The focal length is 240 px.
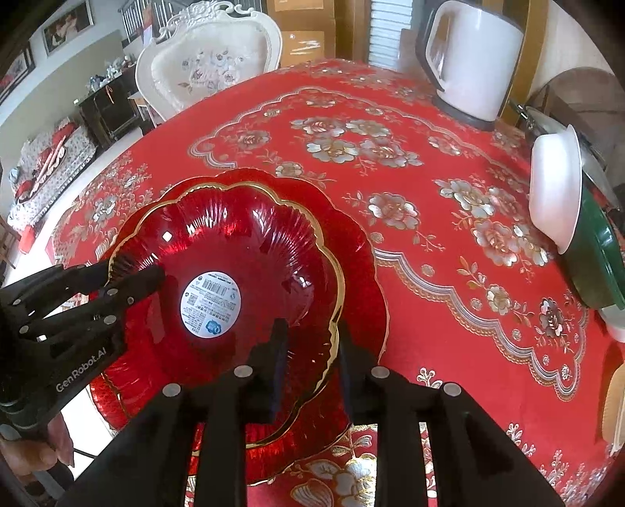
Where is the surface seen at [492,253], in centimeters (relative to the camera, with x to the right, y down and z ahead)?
(17.2, -1.1, 17.9)

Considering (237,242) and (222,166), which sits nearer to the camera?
(237,242)

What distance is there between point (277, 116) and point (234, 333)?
303 mm

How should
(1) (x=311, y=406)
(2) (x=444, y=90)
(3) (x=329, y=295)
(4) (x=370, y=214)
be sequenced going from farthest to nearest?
(2) (x=444, y=90) > (4) (x=370, y=214) > (3) (x=329, y=295) > (1) (x=311, y=406)

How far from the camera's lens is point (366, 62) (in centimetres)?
77.6

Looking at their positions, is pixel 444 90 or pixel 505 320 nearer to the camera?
pixel 505 320

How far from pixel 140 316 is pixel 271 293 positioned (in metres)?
0.10

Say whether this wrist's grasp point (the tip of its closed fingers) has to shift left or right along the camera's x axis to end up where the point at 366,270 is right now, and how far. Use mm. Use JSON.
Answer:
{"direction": "right", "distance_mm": 28}

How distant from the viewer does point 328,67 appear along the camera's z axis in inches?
17.71

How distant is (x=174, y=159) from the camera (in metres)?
0.27

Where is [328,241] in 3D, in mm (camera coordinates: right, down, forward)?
(10, -12, 129)

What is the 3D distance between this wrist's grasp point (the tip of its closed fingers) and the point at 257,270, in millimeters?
54

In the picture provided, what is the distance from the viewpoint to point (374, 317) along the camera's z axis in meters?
0.11

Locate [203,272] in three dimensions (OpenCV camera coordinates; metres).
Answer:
(-0.074, 0.006, 0.156)

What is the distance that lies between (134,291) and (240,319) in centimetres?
7.0

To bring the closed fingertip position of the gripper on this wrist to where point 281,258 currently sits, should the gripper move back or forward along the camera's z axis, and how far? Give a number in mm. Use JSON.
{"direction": "forward", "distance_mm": 19}

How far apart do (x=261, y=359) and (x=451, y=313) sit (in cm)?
14.2

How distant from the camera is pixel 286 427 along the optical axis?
0.292ft

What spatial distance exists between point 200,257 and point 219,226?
0.086ft

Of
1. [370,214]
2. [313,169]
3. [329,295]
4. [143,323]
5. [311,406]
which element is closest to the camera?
[311,406]

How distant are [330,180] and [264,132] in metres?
0.13

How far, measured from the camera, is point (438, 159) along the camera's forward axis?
24.5 cm

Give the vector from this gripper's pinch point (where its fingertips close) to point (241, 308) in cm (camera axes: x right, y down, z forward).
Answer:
(-4.5, -0.9, 1.8)

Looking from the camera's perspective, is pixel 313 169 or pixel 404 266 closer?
pixel 404 266

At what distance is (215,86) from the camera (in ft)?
1.93

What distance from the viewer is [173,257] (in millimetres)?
156

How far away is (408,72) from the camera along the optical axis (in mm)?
686
